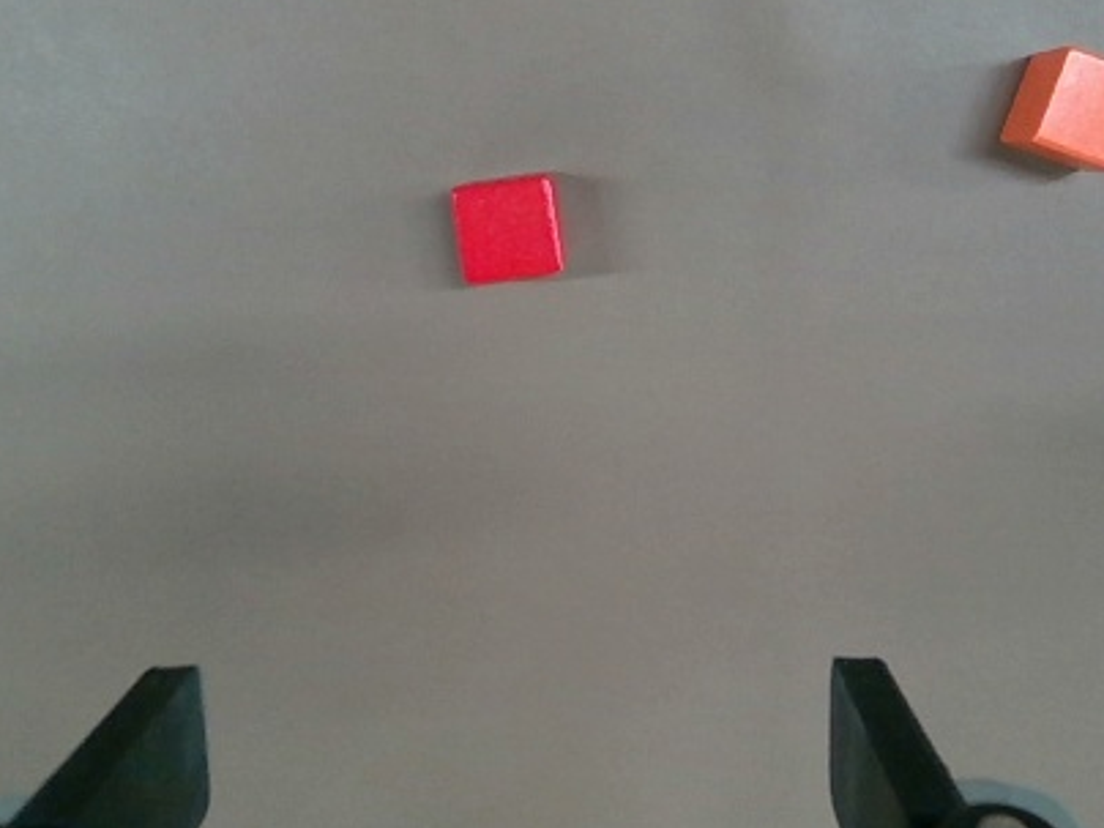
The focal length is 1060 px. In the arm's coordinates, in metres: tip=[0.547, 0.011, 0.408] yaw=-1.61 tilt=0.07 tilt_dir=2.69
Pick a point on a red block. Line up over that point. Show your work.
Red block: pixel (506, 217)
Spot straight below the gripper: (592, 283)
Gap right in the image ≈ -0.041 m
Gap up in the image ≈ 0.040 m
Image right, in the arm's axes = (cos(yaw), sin(yaw)) = (cos(-1.61), sin(-1.61)) = (-0.039, -0.999)
Image up, in the arm's axes = (-sin(yaw), cos(yaw)) = (0.999, -0.039)
Move = gap right × image right + gap up × image up = -0.041 × (-0.039, -0.999) + 0.040 × (0.999, -0.039) = (0.042, 0.039) m
Goal = tip + move = (0.547, 0.011) + (0.042, 0.039) = (0.589, 0.050) m
Distance to move = √(0.042² + 0.039²) = 0.057 m
Already lined up (within 0.02 m)? 0.057 ≥ 0.02, so no
